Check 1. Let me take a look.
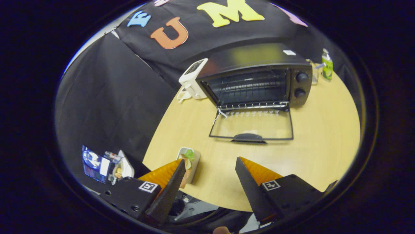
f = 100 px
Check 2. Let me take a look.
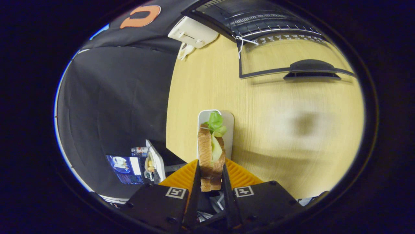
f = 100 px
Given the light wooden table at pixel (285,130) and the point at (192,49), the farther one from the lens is the point at (192,49).
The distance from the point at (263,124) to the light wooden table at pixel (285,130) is 1.7 in.
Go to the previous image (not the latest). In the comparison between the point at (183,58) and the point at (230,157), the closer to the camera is the point at (230,157).
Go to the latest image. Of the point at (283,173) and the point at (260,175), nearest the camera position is the point at (283,173).
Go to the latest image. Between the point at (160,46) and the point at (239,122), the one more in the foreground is the point at (239,122).
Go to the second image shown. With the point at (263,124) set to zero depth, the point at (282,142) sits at -1.2 in.
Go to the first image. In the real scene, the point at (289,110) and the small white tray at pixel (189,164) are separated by 15.1 in, point to point.
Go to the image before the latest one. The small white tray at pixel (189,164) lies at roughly 11.1 in from the camera.
